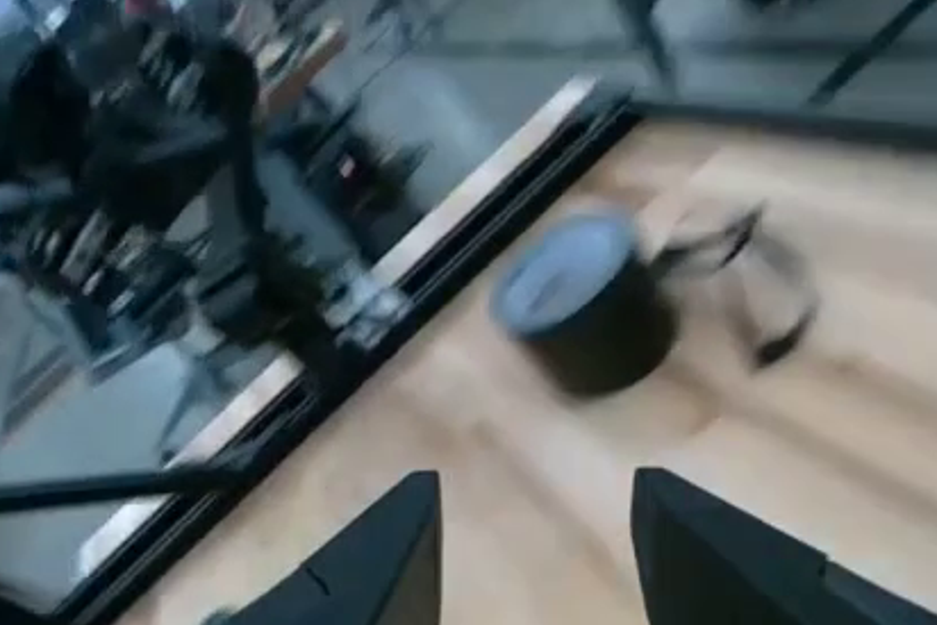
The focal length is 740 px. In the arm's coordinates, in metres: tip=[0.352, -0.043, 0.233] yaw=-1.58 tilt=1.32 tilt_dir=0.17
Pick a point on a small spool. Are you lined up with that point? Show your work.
Small spool: at (578, 305)
Spot straight below the gripper: below the picture
Error right in the picture ≈ -0.043 m
Error up in the picture ≈ 0.290 m
Picture right, in the arm's axes = (cos(yaw), sin(yaw)) = (cos(-1.58), sin(-1.58)) = (-0.009, -1.000)
Picture up, in the arm's axes = (-sin(yaw), cos(yaw)) = (1.000, -0.009)
Move = error right * picture right + error up * picture up = -0.043 * (-0.009, -1.000) + 0.290 * (1.000, -0.009) = (0.290, 0.040) m
Goal = tip + move = (0.352, -0.043) + (0.290, 0.040) = (0.642, -0.003) m
Distance to move = sqrt(0.290^2 + 0.040^2) = 0.293 m
Lined up (within 0.02 m)? 0.293 >= 0.02, so no
